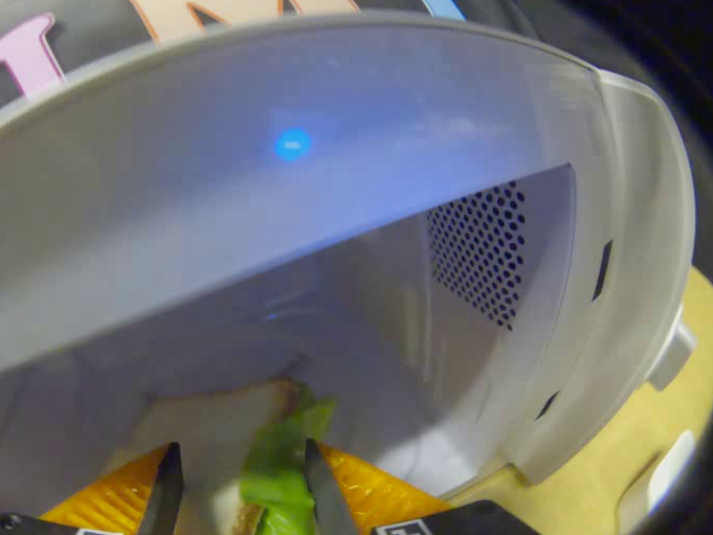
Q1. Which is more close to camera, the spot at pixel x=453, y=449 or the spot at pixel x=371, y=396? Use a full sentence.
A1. Looking at the spot at pixel x=453, y=449 and the spot at pixel x=371, y=396, the camera sits closer to the spot at pixel x=453, y=449.

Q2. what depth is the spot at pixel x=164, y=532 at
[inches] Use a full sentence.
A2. The spot at pixel x=164, y=532 sits 2.3 in from the camera.

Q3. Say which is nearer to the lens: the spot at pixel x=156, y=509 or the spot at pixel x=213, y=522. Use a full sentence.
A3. When the spot at pixel x=156, y=509 and the spot at pixel x=213, y=522 are compared by distance to the camera, the closer is the spot at pixel x=156, y=509.

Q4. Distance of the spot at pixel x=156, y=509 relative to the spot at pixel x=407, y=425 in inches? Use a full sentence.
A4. A string stretched from the spot at pixel x=407, y=425 to the spot at pixel x=156, y=509 would measure 6.5 in.

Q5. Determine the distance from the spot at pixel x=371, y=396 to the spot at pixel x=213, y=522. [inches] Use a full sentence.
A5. The distance separating the spot at pixel x=371, y=396 and the spot at pixel x=213, y=522 is roughly 5.8 in.

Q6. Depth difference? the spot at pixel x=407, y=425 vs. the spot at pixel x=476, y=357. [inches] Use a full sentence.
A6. Along the optical axis, the spot at pixel x=407, y=425 is offset behind the spot at pixel x=476, y=357 by 1.7 in.

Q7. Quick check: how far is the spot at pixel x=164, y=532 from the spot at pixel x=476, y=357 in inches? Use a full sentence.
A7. The estimated distance from the spot at pixel x=476, y=357 to the spot at pixel x=164, y=532 is 6.0 in.

